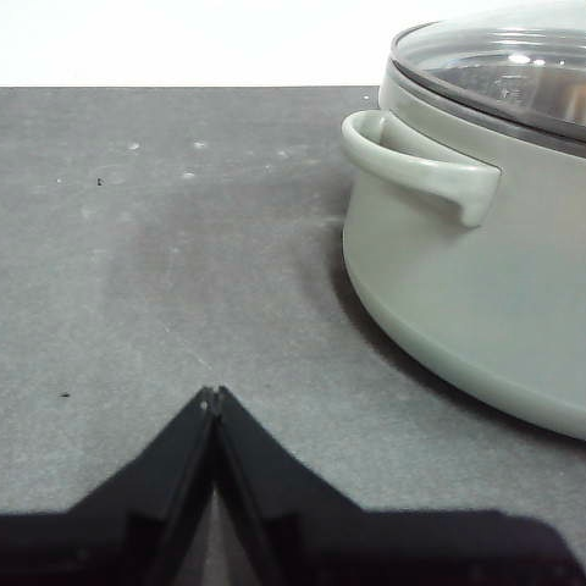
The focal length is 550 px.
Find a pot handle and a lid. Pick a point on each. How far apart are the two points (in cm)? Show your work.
Pot handle: at (457, 177), depth ≈ 20.3 cm
Lid: at (519, 64), depth ≈ 33.5 cm
Gap in the image plane ≈ 13.5 cm
Depth gap = 33.5 − 20.3 = 13.2 cm
Distance = √(gap in the image plane² + depth gap²) = √(13.5² + 13.2²) = 18.9 cm
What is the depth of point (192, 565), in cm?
9.4
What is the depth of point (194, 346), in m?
0.302
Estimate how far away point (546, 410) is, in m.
0.230
